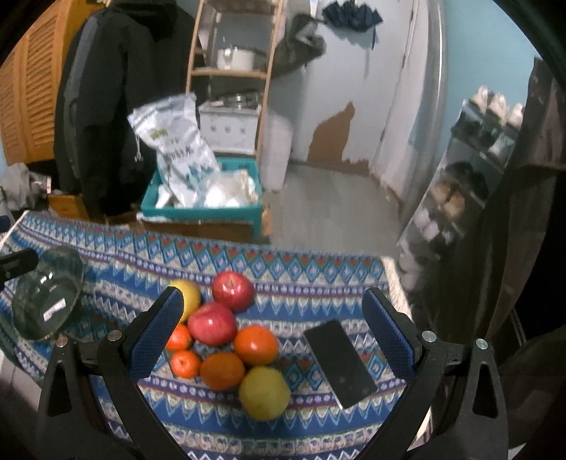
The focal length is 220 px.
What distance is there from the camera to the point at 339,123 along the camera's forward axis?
1.471 m

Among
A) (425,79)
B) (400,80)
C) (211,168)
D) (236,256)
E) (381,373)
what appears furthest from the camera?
(400,80)

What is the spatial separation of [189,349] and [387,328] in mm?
317

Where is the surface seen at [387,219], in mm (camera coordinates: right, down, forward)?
(753, -62, 1310)

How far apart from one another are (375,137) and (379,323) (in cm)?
183.1

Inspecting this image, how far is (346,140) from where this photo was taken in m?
1.562

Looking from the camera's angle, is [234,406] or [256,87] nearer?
[234,406]

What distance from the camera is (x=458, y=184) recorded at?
689mm

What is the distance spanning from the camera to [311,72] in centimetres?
120.7

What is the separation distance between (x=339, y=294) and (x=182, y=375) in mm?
317

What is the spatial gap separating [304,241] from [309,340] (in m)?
0.736

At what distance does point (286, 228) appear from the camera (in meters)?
1.095

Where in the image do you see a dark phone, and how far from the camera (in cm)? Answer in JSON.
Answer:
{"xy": [341, 362], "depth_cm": 29.4}

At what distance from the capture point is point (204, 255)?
0.414 m

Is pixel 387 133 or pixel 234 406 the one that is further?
pixel 387 133

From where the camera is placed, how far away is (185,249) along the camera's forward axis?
413mm

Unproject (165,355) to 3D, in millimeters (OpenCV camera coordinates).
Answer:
(-169, 198, 269)

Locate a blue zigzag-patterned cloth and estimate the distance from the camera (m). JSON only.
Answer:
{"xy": [311, 279], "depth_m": 0.416}

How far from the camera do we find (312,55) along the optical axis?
59.4 cm
